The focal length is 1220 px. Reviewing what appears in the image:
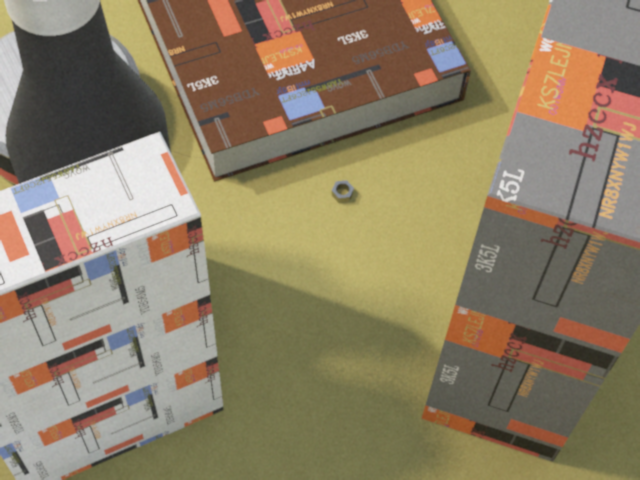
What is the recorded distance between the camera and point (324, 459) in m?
0.542

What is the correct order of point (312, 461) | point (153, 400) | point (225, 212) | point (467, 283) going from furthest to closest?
point (225, 212), point (312, 461), point (153, 400), point (467, 283)

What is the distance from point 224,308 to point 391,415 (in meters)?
0.093

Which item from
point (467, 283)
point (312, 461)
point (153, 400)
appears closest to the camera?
point (467, 283)

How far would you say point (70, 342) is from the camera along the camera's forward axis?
427 mm

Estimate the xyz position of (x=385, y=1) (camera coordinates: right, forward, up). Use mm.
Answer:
(34, 632, 123)

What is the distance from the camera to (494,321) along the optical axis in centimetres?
44.7

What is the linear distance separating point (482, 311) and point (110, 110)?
0.151 m

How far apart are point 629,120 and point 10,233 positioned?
20.0 centimetres

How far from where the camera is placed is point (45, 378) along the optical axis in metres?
0.442

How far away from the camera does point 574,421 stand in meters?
0.499

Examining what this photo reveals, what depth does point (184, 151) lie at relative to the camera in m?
0.617

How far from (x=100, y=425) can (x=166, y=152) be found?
0.149m

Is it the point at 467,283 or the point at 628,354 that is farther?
the point at 628,354

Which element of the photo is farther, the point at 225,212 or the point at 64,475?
the point at 225,212

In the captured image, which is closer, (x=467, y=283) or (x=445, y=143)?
(x=467, y=283)

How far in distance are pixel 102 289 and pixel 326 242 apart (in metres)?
0.204

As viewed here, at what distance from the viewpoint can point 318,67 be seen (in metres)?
0.611

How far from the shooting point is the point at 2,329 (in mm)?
398

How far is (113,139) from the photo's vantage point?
431 mm

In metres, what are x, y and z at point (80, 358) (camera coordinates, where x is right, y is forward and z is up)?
(-0.087, 0.441, -0.043)

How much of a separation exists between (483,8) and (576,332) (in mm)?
282

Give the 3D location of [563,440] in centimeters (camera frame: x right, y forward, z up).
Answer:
(10.4, 51.9, -8.5)
